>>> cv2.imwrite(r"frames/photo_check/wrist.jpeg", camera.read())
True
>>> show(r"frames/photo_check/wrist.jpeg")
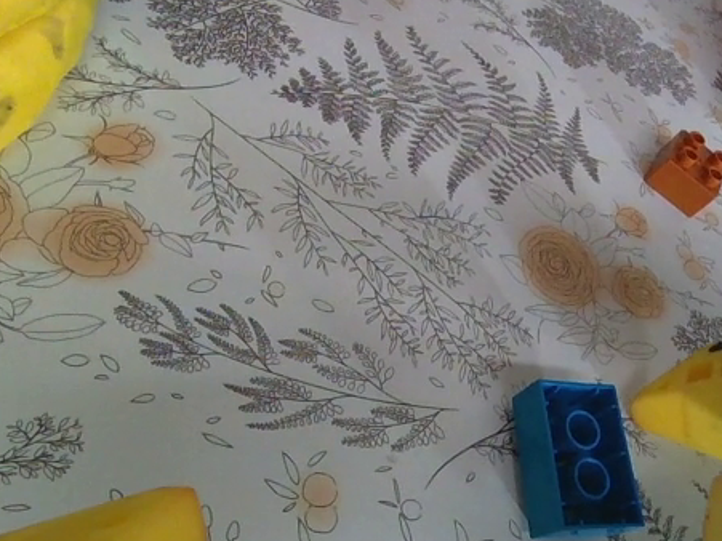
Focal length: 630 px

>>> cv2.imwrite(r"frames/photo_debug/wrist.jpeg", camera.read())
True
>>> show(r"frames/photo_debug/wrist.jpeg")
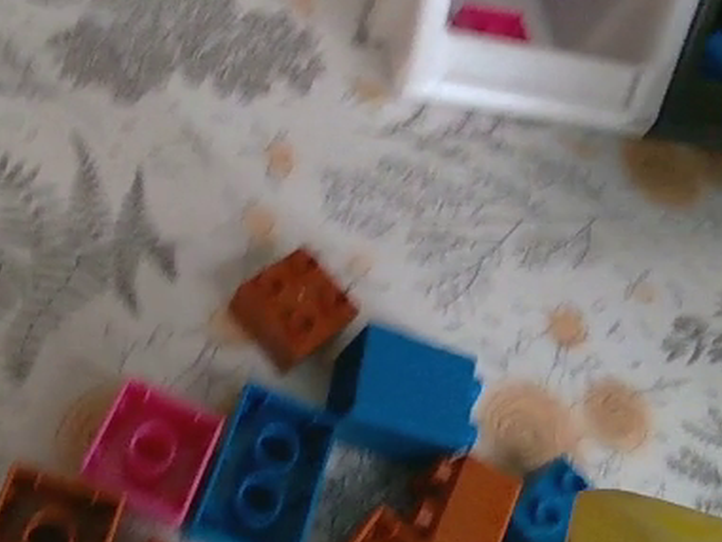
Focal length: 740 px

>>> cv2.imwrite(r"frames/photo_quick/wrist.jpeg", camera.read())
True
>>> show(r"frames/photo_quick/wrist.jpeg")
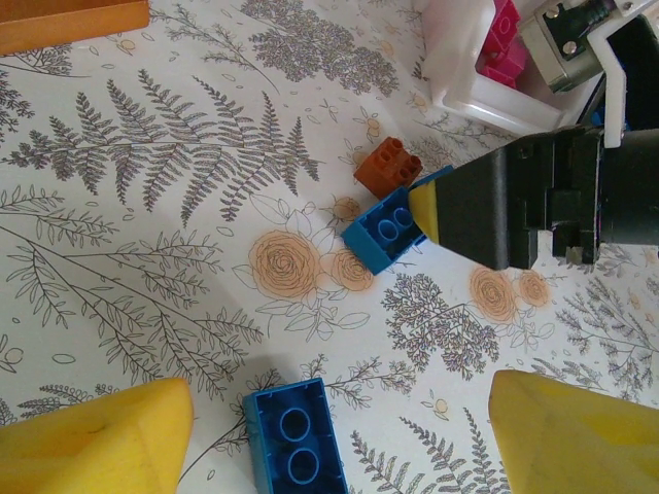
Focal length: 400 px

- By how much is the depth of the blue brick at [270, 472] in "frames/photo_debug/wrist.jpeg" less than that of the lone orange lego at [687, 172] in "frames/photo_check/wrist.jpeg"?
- 89 mm
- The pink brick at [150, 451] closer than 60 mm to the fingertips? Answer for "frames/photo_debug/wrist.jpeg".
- no
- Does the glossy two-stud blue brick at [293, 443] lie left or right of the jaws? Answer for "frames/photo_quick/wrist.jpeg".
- left
